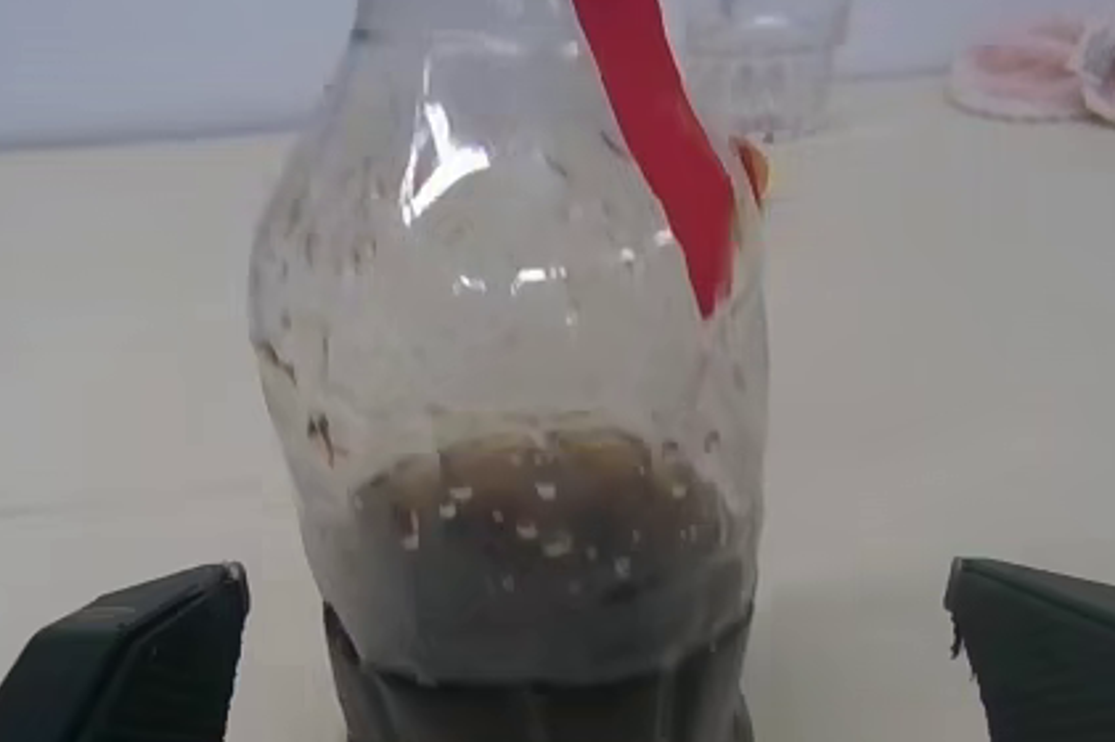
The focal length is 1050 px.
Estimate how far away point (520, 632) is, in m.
0.12
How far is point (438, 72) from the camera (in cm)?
10.5
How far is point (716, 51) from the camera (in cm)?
48.1
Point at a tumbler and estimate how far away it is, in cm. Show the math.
Location: (772, 35)
Edges: (685, 34), (838, 45)
Span in the image = √((838 − 685)² + (45 − 34)²) = 153 px
Physical span ≈ 7.5 cm
Distance from the camera = focal length × physical span / span in the image = 1050 × 7.5 / 153 = 51.5 cm
